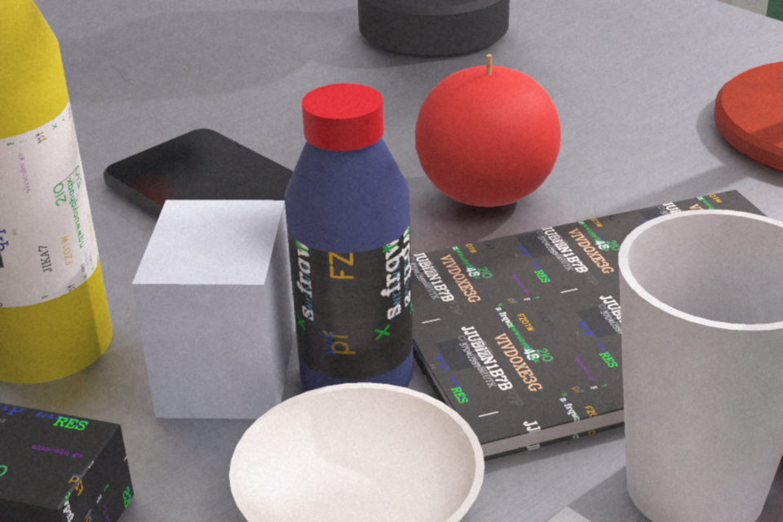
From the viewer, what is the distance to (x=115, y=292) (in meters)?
0.566

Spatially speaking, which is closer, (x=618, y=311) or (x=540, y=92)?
(x=618, y=311)

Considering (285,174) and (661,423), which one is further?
(285,174)

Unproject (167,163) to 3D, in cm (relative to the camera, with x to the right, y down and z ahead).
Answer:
(-12.2, -5.3, 65.4)

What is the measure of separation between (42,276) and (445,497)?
0.186 m

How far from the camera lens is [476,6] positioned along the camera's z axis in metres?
0.770

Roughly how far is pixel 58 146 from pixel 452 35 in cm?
36.3

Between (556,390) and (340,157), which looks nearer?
(340,157)

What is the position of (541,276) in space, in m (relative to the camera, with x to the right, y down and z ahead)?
(0.069, 0.007, 0.550)

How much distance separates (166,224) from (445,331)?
0.127 meters

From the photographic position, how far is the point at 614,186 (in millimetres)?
637

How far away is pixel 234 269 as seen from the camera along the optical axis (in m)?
0.459

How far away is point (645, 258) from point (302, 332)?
144 mm

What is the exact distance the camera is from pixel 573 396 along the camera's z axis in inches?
18.83

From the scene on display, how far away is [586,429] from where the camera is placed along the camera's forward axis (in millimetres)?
474

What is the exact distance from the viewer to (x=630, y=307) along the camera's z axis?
0.390 meters

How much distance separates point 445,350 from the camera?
1.659ft
